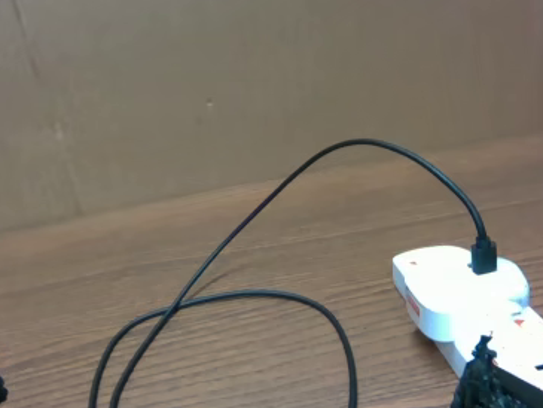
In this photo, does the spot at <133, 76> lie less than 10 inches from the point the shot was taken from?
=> No.
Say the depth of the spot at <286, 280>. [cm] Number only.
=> 43.6
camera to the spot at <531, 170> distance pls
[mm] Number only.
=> 563
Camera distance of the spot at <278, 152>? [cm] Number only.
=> 62.9
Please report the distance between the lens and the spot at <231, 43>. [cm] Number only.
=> 56.6
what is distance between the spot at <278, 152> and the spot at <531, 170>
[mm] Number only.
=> 288
